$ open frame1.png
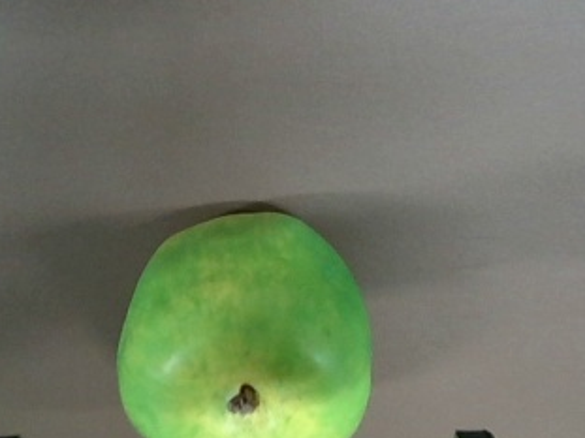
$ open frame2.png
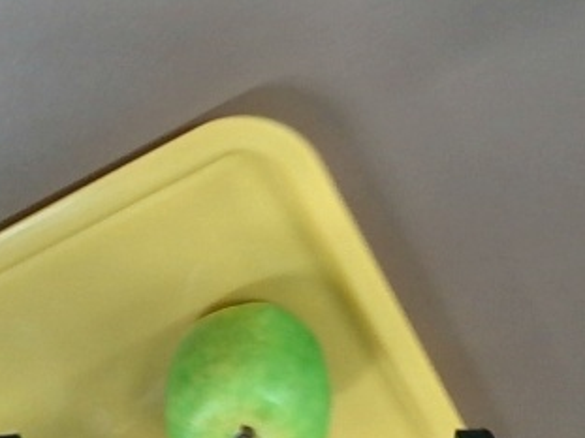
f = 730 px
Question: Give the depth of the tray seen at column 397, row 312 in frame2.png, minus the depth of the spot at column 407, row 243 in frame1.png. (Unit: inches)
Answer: 3.3

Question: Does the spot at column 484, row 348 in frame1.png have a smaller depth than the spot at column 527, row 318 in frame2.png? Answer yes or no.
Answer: yes

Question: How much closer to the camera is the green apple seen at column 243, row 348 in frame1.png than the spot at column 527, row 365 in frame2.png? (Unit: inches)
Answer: 7.6

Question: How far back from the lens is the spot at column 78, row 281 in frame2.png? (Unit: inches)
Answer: 14.1

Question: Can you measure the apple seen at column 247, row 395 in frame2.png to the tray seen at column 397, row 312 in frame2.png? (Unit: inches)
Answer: 3.1

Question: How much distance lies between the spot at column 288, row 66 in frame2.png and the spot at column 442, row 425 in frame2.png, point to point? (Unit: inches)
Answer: 7.5

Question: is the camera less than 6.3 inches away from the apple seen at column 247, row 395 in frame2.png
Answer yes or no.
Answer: no

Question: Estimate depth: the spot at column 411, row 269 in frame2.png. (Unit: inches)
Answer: 14.3

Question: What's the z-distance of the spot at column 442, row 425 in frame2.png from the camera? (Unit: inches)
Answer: 14.4

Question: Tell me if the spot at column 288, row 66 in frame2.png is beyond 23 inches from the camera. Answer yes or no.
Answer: no

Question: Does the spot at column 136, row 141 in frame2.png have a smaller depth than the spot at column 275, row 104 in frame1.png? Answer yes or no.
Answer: no

